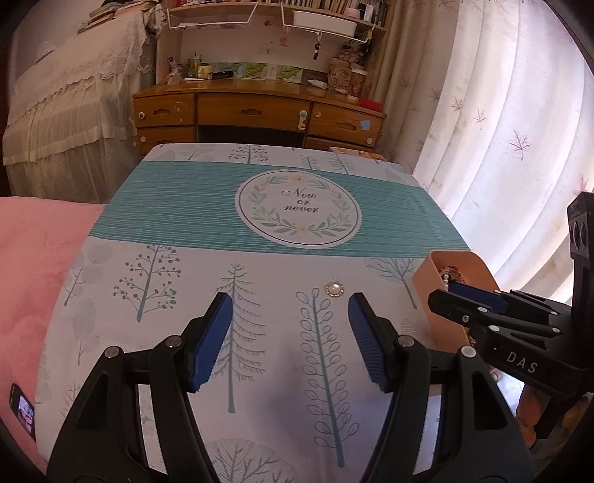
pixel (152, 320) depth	18.5 cm.
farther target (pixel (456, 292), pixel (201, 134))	Pixel (201, 134).
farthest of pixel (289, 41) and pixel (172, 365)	Pixel (289, 41).
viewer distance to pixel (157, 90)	75.2 cm.
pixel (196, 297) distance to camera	21.5 cm.
